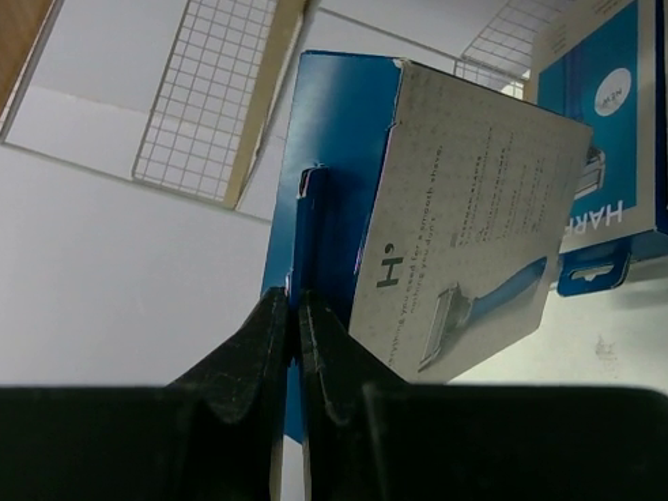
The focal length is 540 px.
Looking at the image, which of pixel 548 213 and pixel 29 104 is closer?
pixel 548 213

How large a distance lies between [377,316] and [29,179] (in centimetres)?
75.0

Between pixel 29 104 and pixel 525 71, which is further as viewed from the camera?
pixel 29 104

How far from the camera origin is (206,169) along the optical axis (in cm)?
38.9

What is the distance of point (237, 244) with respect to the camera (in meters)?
0.818

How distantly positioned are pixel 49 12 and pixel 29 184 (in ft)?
1.455

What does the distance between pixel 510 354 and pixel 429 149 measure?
0.329m

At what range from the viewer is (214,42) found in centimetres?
42.1

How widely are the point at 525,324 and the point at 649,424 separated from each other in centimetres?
25.0

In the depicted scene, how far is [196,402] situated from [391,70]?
0.104m

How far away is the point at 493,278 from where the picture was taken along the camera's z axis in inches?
8.40

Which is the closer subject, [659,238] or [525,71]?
[659,238]

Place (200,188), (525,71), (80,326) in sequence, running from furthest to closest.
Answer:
(80,326), (525,71), (200,188)

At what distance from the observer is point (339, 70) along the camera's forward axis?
132mm

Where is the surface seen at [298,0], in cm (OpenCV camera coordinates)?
(-1.1, -7.8, 16.3)

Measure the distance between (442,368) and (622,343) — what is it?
0.190 metres

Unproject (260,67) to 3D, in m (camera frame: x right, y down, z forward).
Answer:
(-0.028, -0.071, 0.202)

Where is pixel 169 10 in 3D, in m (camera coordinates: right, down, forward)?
(-0.169, -0.246, 0.525)

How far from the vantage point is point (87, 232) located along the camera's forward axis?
75.3 cm

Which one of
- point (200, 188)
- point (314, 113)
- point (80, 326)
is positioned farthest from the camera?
point (80, 326)

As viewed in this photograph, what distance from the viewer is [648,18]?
30.4 cm

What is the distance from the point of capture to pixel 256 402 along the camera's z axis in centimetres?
7.3

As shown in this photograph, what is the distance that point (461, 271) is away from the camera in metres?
0.187
